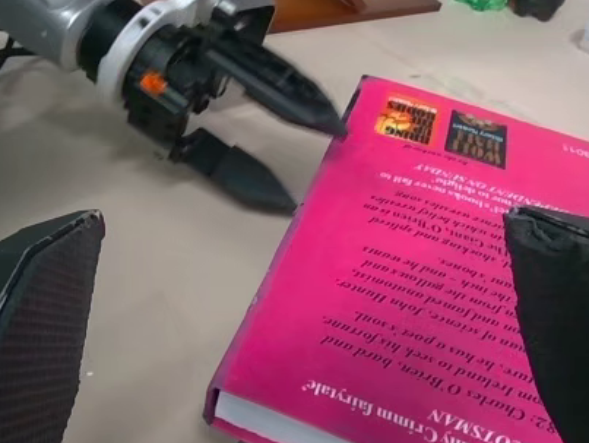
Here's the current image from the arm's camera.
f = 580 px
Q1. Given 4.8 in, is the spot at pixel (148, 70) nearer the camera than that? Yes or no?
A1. no

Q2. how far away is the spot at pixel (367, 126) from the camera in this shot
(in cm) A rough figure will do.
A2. 33 cm

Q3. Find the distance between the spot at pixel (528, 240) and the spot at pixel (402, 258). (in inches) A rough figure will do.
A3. 7 in

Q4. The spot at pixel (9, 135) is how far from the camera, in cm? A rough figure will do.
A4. 34 cm

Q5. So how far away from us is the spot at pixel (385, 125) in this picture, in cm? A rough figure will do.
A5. 33 cm

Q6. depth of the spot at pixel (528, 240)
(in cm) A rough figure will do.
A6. 10 cm

